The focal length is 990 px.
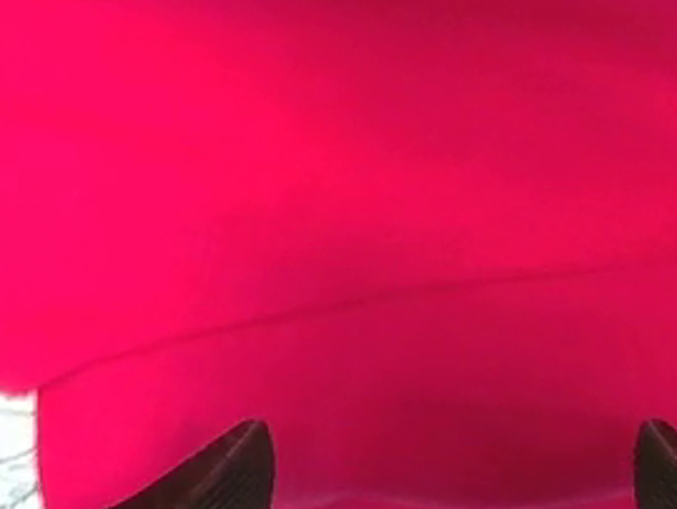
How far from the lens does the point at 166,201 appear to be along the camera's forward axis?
0.188 m

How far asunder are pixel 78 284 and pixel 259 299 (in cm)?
3.6

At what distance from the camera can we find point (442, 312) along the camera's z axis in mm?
181

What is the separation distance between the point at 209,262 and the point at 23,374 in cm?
4.8

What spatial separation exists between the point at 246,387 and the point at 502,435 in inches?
1.99

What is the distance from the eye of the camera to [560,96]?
164mm

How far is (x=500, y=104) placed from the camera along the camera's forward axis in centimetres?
16.7

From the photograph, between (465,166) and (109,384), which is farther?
(109,384)

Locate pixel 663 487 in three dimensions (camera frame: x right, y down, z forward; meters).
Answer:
(0.041, 0.030, 0.120)

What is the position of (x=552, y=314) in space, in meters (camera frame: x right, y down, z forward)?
(0.039, 0.011, 0.176)

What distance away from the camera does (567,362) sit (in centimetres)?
17.7

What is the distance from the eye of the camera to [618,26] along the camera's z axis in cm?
15.7

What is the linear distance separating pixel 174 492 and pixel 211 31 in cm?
8.9

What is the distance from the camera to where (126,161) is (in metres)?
0.187

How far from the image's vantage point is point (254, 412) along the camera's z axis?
0.195m

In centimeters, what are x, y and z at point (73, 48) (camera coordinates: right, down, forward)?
(-4.6, -3.6, 18.2)

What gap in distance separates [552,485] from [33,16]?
0.126 meters

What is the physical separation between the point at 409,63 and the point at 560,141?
2.9cm

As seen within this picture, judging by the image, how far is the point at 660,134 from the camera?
0.532 feet
